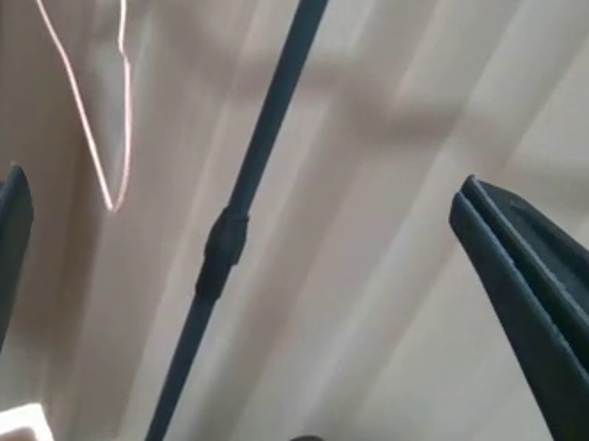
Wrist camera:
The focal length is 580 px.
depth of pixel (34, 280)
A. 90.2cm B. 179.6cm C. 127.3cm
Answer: A
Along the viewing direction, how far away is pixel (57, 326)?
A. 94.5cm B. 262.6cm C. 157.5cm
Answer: A
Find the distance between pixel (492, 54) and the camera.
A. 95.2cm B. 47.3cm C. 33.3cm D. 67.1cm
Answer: D
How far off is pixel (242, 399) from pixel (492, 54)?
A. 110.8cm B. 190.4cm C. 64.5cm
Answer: C
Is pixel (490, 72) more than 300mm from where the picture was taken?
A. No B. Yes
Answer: B
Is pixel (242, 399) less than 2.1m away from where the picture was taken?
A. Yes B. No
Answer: A
